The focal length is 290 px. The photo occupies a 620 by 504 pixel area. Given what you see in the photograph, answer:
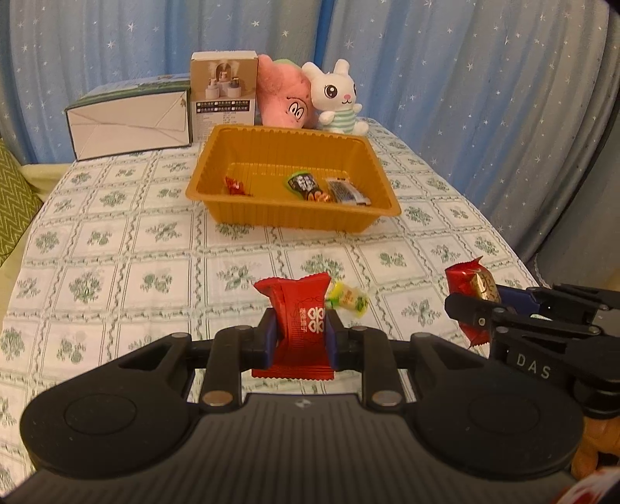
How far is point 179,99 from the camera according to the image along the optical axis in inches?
18.03

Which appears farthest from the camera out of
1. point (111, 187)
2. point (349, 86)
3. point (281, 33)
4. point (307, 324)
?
point (281, 33)

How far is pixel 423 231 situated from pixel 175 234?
36.6cm

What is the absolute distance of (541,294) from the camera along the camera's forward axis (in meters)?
0.144

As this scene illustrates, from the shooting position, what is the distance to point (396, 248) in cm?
39.2

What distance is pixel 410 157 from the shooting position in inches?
23.84

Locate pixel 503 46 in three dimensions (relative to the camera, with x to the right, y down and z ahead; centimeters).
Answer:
(64.0, -63.2, 58.5)

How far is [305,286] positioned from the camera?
155mm

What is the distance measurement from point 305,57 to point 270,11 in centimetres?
17.3

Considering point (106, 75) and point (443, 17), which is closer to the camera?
point (443, 17)

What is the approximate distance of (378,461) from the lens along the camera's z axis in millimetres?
41

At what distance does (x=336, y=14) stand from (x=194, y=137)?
1.569ft

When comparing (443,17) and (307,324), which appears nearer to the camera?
(307,324)

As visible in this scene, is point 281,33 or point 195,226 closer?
point 195,226

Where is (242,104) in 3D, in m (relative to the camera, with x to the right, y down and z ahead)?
(-0.120, -0.281, 0.521)

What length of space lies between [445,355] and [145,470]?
0.089 metres

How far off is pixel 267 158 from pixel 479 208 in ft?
3.419

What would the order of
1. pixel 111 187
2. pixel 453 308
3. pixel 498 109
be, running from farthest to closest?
pixel 498 109, pixel 111 187, pixel 453 308

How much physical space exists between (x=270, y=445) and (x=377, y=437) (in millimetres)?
21

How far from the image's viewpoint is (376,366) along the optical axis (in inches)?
2.97

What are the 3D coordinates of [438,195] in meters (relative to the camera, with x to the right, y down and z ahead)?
(0.261, -0.094, 0.507)

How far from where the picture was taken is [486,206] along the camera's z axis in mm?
1075

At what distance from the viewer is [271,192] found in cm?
43.8
